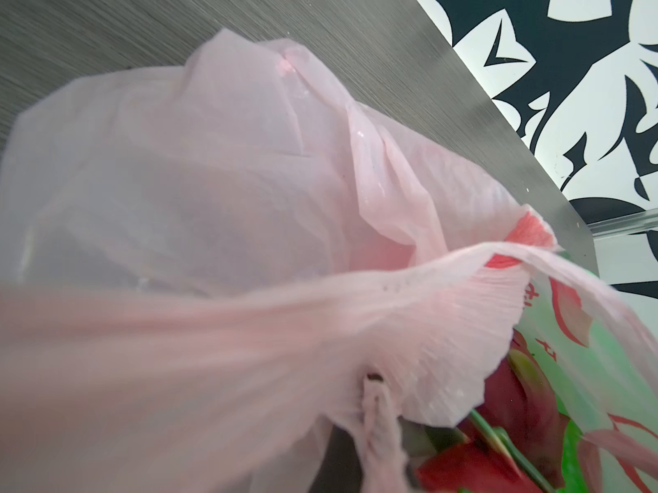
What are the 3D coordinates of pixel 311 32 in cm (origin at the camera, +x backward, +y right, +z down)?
(-23.6, -1.4, -17.4)

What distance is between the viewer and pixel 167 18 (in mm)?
170

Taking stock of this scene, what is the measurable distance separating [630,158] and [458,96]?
47.6cm

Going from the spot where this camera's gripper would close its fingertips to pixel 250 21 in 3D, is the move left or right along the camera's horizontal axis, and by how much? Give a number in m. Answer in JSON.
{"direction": "left", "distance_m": 0.066}

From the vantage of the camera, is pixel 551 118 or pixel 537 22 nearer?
pixel 537 22

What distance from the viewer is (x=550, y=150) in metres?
0.55

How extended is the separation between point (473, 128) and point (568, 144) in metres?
0.32

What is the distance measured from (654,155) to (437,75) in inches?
21.66

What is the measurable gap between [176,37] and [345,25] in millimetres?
166

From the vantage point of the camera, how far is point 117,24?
0.510ft

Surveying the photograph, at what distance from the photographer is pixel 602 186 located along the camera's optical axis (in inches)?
23.32

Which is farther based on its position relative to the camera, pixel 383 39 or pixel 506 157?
pixel 506 157

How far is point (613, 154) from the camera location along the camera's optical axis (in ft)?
1.70

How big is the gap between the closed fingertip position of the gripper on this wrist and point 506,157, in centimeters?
48.6

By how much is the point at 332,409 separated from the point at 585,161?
742 mm

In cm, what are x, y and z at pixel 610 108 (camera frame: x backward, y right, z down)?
(-44.7, 51.9, -23.9)

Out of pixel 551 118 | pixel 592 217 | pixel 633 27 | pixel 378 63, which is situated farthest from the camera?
pixel 592 217

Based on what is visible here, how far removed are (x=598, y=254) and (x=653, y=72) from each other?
1.496 ft

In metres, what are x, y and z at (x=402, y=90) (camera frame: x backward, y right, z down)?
(-0.300, 0.085, -0.165)

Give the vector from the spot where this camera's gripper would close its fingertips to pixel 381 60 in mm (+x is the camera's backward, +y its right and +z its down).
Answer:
(-192, 47, -237)

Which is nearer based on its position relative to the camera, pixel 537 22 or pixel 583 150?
pixel 537 22

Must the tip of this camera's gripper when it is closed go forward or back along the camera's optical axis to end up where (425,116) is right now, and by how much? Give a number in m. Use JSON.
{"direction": "forward", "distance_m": 0.222}

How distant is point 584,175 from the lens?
0.58m

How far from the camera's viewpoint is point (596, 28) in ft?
1.19

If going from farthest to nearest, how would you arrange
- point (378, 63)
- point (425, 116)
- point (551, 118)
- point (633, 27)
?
point (551, 118), point (633, 27), point (425, 116), point (378, 63)

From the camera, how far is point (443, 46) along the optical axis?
0.39 m

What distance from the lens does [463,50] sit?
1.410 ft
